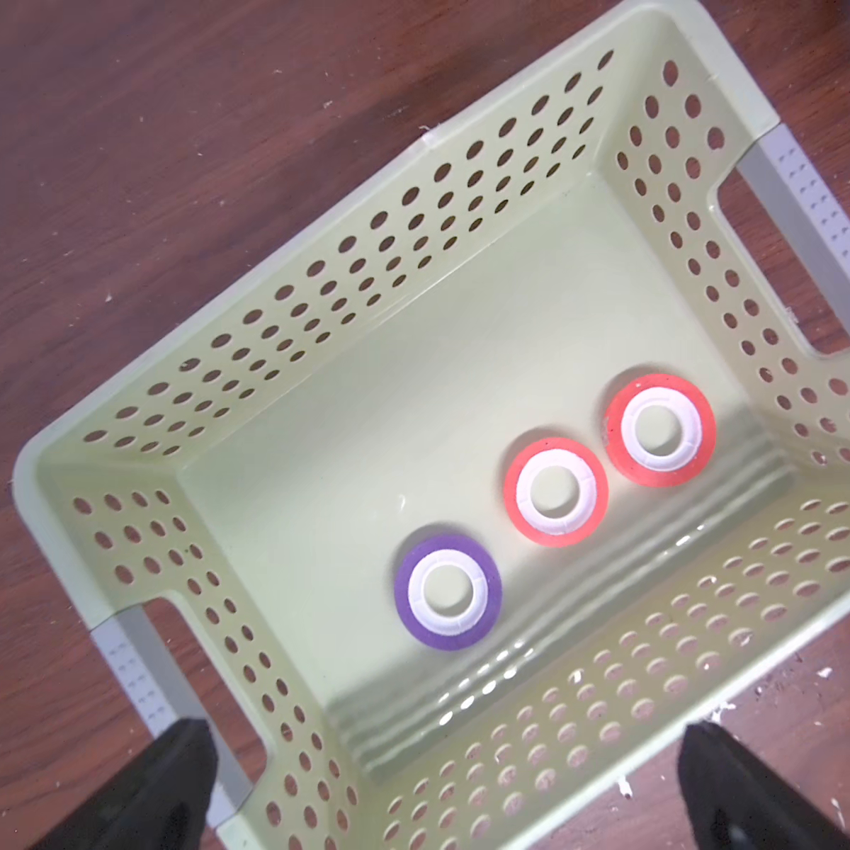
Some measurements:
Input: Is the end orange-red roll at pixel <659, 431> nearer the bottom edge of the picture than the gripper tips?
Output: No.
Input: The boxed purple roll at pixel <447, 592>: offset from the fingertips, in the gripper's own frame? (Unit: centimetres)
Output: Left by 0.1 centimetres, then down by 8.2 centimetres, then forward by 13.1 centimetres.
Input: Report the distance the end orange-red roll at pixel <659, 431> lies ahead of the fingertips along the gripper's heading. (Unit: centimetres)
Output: 16.7 centimetres.
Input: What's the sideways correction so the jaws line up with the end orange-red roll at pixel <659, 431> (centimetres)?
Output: Right by 11.0 centimetres.
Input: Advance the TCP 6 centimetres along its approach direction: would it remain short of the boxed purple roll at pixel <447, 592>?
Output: Yes.
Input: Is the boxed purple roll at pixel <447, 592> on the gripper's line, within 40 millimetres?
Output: No.
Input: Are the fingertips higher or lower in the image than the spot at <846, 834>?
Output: Higher.
